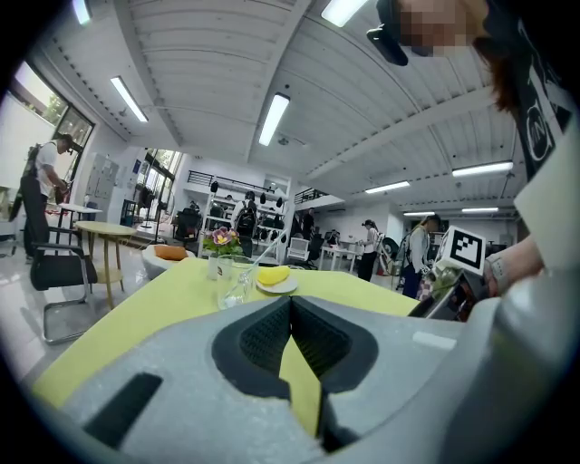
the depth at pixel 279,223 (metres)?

Roughly 3.453 m from the viewpoint.

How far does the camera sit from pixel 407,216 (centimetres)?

The depth is 506.5 cm.

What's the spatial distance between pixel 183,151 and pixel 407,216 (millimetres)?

I get 8605 mm.

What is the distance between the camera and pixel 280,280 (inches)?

Pixel 280,280 sits about 16.3 in away.

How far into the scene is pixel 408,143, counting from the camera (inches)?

Roughly 71.1 in.

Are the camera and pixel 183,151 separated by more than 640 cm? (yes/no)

No

